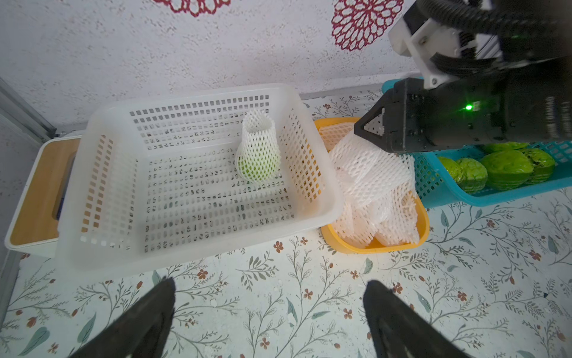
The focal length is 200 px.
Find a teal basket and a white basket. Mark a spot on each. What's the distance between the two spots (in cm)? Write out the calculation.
Teal basket: at (438, 188), depth ≈ 32.8 cm
White basket: at (159, 205), depth ≈ 35.6 cm
Difference across the image ≈ 47.3 cm
Depth difference = 35.6 - 32.8 = 2.8 cm
Distance = sqrt(difference across the image^2 + depth difference^2) = sqrt(47.3^2 + 2.8^2) = 47.4 cm
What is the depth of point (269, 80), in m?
0.50
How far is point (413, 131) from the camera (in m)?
0.19
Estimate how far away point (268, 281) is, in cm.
31.0
